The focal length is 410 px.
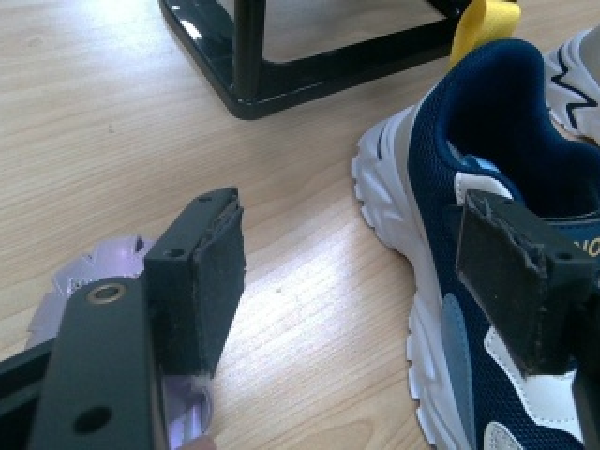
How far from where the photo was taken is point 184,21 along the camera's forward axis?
28.3cm

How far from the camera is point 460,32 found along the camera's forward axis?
17.9 centimetres

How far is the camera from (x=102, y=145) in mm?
237

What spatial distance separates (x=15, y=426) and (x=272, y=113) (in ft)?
0.751

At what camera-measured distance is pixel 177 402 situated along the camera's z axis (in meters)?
0.157

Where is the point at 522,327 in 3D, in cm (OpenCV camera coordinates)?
(4.5, 2.1, 7.9)

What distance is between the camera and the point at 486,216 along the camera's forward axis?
0.093 metres

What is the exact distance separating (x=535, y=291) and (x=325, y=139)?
0.202 metres

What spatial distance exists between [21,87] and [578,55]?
0.379 metres

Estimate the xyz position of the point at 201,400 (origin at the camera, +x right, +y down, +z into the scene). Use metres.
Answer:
(-0.038, 0.069, 0.162)

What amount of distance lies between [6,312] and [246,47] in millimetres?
173

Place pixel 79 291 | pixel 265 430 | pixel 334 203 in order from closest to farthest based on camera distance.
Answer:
pixel 79 291
pixel 265 430
pixel 334 203

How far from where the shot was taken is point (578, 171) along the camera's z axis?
0.533ft

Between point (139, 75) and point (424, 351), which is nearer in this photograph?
point (424, 351)

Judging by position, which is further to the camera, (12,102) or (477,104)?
(12,102)

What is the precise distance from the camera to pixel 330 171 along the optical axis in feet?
0.820

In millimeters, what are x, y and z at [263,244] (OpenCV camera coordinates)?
(-19, 10, 219)

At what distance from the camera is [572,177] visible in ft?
0.543

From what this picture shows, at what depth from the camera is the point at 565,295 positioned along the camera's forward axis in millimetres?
72

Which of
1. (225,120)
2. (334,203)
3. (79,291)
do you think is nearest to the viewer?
(79,291)

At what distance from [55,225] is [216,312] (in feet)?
0.529

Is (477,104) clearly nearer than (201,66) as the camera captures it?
Yes

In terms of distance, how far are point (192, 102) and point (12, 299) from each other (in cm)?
14.7
